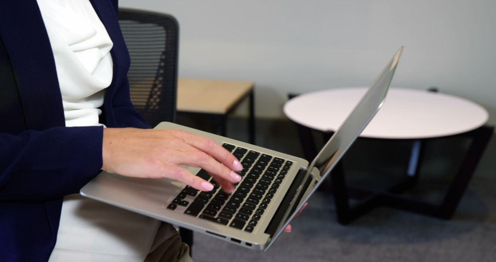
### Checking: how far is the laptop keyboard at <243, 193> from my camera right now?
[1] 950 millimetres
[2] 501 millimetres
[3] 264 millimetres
[1] 950 millimetres

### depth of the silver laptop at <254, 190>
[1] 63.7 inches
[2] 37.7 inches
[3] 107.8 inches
[2] 37.7 inches

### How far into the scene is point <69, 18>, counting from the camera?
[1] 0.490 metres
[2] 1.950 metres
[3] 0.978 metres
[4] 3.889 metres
[3] 0.978 metres

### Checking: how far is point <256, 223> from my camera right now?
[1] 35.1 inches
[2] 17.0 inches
[1] 35.1 inches

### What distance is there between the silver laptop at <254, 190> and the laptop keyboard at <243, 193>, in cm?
1.6 centimetres

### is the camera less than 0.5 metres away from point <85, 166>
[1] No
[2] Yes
[1] No

